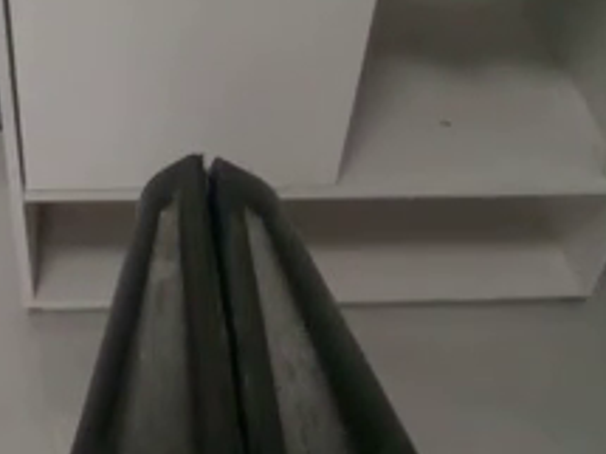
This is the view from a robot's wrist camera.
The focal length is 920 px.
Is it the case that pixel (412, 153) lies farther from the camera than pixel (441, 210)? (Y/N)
N.
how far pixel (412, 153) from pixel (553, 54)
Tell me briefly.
The straight-line distance between pixel (412, 153) and pixel (553, 54) is 23.4 centimeters.
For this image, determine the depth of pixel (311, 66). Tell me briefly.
The estimated depth of pixel (311, 66) from the camera is 73.1 centimeters.
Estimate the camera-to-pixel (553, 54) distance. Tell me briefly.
The estimated depth of pixel (553, 54) from the camera is 102.1 centimeters.
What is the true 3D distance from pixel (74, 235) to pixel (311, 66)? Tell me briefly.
The straight-line distance between pixel (74, 235) and pixel (311, 66) is 32.6 centimeters.
